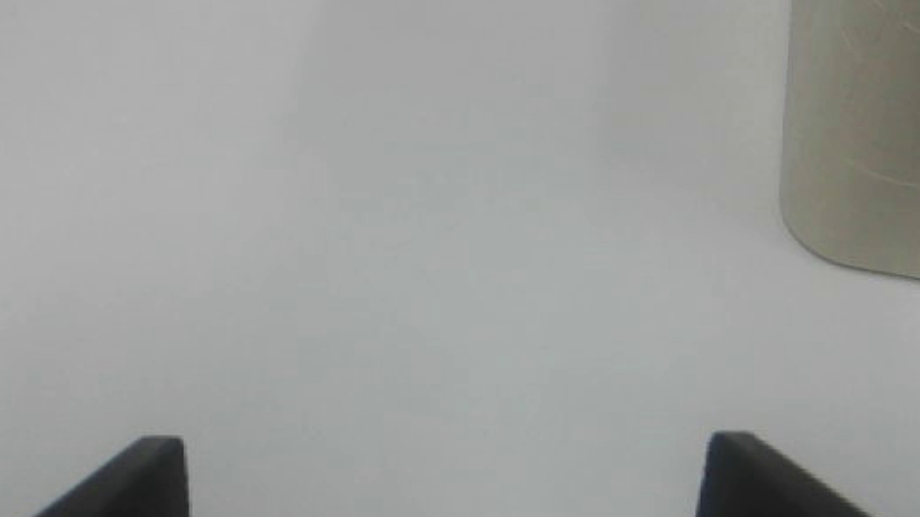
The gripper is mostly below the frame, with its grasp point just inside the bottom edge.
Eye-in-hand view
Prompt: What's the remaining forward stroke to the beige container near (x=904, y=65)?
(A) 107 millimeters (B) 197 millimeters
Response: (B)

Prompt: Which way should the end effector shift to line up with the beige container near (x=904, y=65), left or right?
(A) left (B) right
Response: (B)

